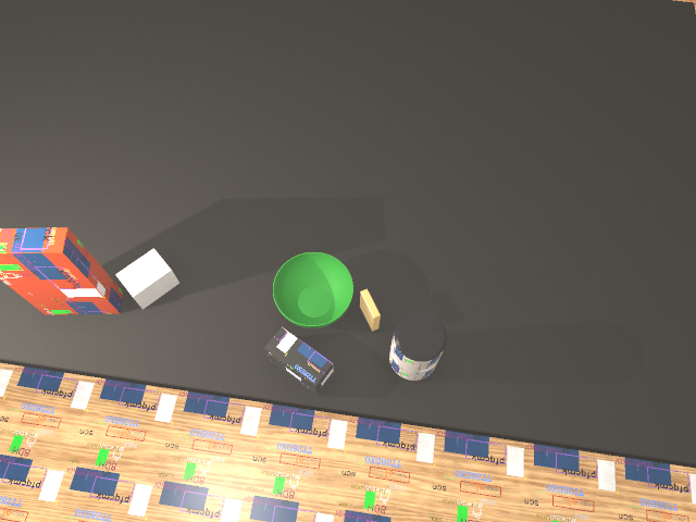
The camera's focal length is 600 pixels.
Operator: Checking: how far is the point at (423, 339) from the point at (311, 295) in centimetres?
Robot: 22 cm
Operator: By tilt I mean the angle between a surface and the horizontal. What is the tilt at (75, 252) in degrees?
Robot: 90 degrees
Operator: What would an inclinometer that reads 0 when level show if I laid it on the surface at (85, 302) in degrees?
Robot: 90 degrees
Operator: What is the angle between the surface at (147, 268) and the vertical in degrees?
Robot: 90 degrees
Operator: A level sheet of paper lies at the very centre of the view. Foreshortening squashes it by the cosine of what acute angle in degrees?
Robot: 26 degrees
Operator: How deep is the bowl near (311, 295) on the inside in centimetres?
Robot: 6 cm
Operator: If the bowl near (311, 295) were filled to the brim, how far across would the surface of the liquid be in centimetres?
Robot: 12 cm
